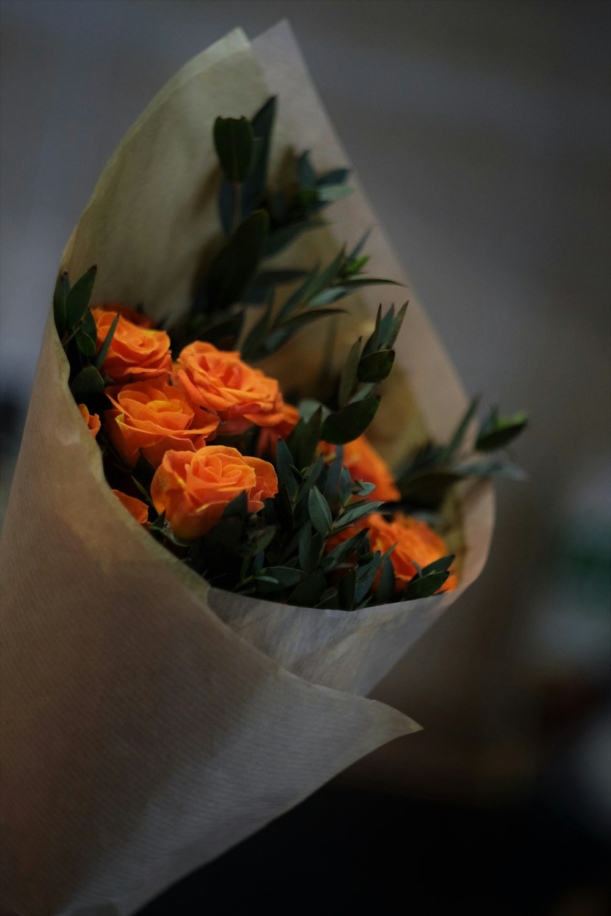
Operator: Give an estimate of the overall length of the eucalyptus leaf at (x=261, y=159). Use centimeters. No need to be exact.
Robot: Around 6 centimetres long.
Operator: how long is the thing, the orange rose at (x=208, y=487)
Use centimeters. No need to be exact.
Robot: Roughly 4 centimetres at its longest.
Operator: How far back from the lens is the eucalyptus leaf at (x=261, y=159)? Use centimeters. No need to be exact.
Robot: Around 51 centimetres.
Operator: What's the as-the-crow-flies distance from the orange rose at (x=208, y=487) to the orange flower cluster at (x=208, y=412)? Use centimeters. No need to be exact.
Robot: Best guess: 6 centimetres.
